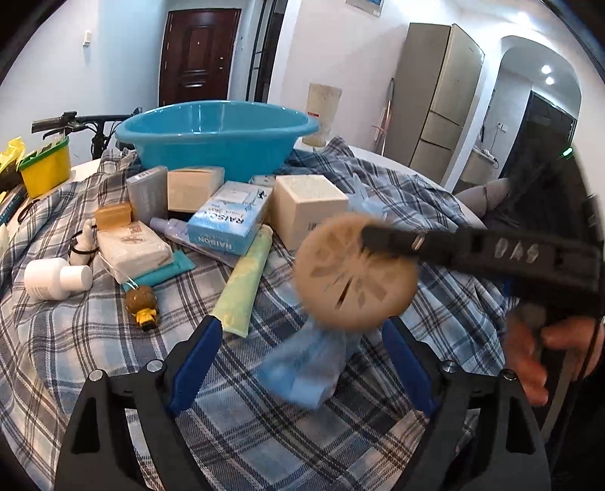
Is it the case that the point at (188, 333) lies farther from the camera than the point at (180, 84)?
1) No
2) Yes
1
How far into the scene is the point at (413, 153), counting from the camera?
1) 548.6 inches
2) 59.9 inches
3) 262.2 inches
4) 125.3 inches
2
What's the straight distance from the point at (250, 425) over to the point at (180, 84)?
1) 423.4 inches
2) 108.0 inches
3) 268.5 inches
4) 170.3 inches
4
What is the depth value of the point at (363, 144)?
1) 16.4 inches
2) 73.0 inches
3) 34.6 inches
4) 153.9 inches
2
